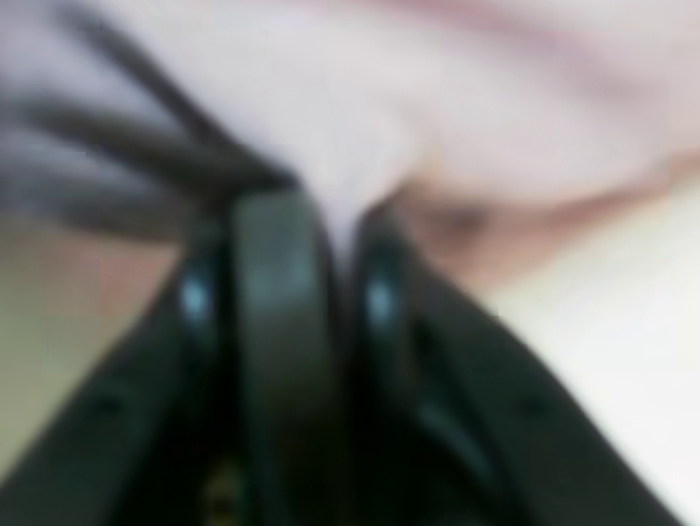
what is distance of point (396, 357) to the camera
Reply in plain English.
About 95mm from the camera.
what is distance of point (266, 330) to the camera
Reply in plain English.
About 94mm from the camera.
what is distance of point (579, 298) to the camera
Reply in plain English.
About 252mm from the camera.
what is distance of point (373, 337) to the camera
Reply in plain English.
About 98mm from the camera.
